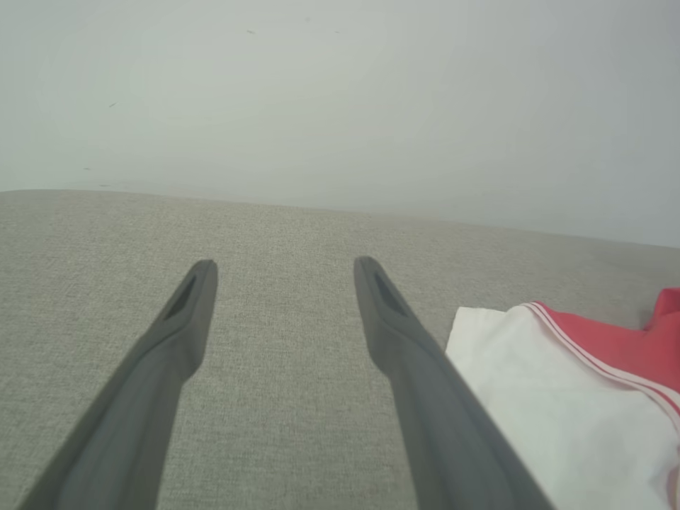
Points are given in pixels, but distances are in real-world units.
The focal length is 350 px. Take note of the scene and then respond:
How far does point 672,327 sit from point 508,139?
0.40 m

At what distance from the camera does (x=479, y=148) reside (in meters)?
0.58

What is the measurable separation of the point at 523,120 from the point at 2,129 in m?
0.83

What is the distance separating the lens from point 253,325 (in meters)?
0.23

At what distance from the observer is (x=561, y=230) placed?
68.7 centimetres

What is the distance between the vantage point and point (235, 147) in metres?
0.54

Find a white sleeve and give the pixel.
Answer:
(565, 417)

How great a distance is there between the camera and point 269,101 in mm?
504

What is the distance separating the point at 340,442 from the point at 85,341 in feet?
0.53

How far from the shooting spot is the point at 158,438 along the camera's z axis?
63 mm

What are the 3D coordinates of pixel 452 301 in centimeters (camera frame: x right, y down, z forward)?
(8.9, 3.6, 28.8)

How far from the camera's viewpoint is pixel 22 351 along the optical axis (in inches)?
7.14

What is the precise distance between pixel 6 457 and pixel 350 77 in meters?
0.53

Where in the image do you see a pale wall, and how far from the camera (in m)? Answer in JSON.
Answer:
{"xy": [304, 92], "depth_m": 0.502}

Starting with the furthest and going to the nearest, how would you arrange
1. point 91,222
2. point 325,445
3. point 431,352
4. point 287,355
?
point 91,222 → point 287,355 → point 325,445 → point 431,352

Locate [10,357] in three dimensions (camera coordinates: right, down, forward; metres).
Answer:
(-0.190, 0.060, 0.177)

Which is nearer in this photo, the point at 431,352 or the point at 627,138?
the point at 431,352

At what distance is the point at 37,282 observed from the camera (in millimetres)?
225

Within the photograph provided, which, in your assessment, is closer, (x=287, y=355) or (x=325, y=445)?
(x=325, y=445)
